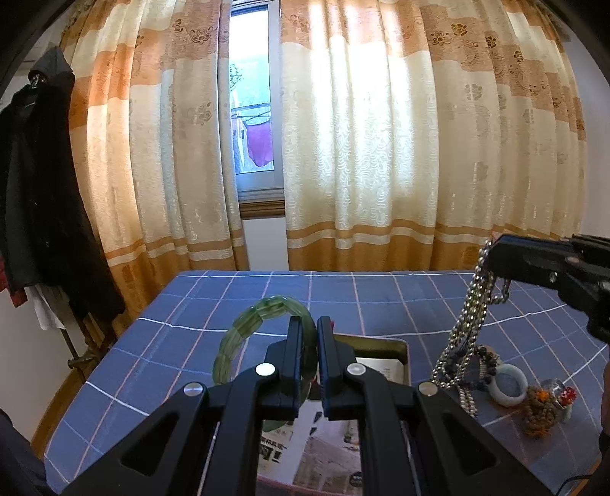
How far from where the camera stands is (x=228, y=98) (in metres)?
0.643

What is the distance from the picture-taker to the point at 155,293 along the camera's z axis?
0.950 metres

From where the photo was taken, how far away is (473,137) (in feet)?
2.047

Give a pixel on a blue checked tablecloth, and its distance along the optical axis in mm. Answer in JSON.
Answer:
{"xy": [214, 305], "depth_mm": 423}

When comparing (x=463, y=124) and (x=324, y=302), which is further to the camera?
(x=463, y=124)

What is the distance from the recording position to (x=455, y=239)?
78.9 cm

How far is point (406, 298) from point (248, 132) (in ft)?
2.909

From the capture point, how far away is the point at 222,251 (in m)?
0.778

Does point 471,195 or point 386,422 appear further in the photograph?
point 471,195

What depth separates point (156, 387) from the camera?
0.243m

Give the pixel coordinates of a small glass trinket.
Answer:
[561,393]

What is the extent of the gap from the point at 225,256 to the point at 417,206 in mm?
723

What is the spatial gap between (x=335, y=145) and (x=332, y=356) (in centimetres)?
71.1

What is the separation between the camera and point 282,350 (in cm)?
9.3

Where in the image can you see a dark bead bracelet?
(484, 355)

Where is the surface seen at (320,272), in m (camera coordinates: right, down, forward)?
(0.030, 0.020, 0.529)

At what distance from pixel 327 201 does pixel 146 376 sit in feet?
2.430

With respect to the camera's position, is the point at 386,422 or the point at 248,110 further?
the point at 248,110

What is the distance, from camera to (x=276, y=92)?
29.46 inches

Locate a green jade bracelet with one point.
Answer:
[244,332]

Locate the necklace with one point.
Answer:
(467, 328)

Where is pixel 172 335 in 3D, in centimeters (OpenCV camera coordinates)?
(-23.3, 12.5, 34.5)

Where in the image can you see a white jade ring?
(509, 385)
